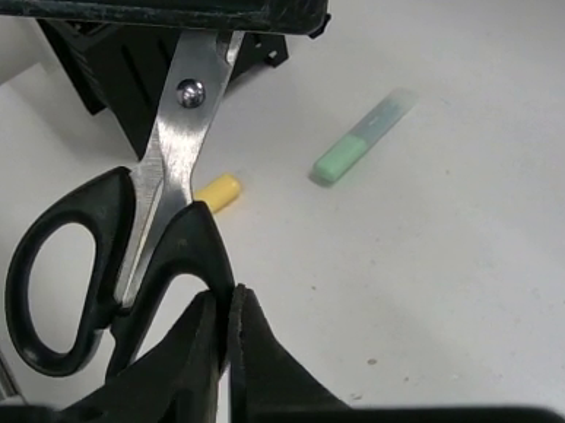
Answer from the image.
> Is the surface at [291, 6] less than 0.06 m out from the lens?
no
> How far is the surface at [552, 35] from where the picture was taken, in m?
The depth is 0.549 m.
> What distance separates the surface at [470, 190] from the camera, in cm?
45.7 cm or so.
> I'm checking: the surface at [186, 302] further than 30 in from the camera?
no
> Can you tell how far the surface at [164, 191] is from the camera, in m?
I'd say 0.146 m.
